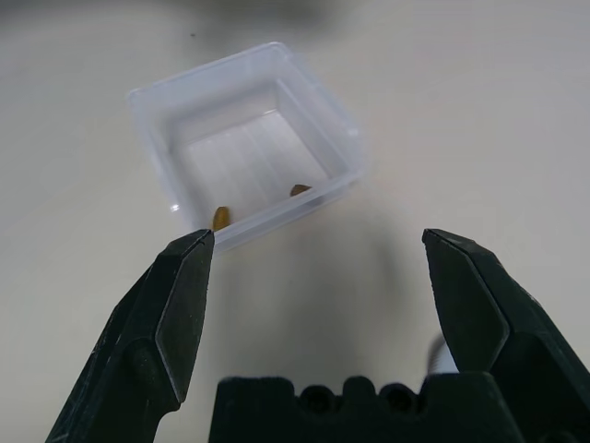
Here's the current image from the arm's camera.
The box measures 124 mm across.
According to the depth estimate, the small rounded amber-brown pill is 211 mm from the camera.
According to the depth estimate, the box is 240 mm from the camera.
